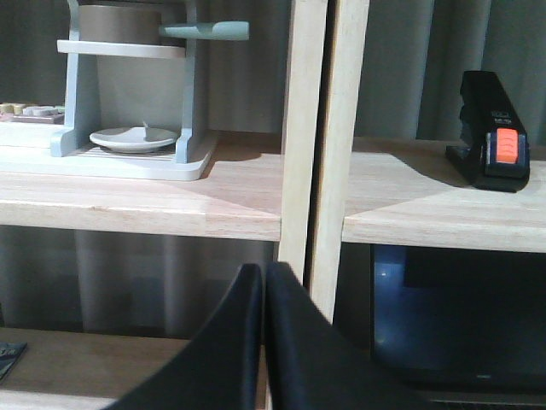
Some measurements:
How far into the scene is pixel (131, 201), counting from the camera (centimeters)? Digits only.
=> 30.1
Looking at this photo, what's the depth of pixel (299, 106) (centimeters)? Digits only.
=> 25.6
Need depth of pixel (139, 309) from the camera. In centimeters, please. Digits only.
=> 72.6
